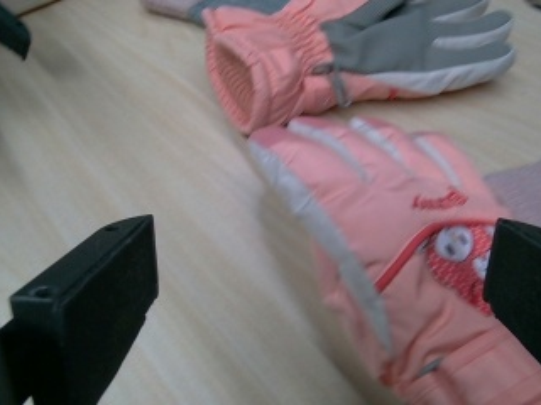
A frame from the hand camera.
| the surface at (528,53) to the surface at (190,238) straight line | 27.9 cm |
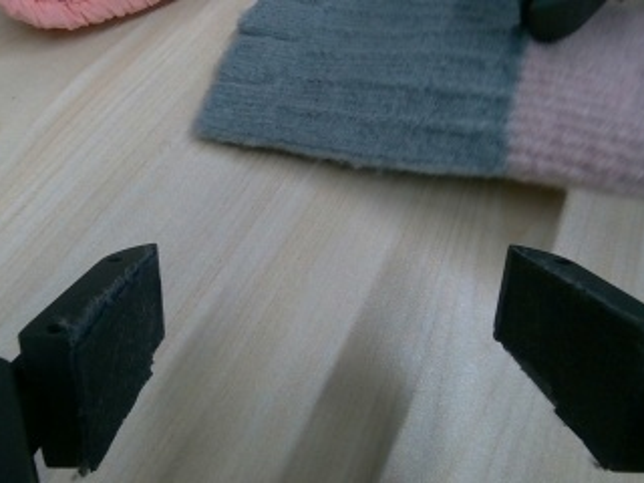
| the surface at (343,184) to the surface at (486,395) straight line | 7.8 cm |
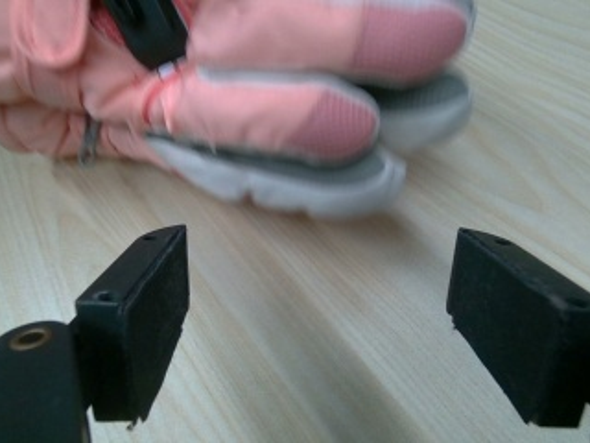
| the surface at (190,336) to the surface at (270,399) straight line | 3.9 cm |
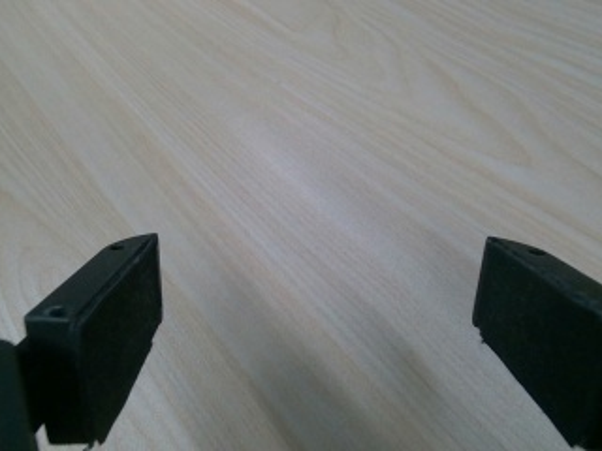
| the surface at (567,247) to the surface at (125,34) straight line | 22.8 cm |
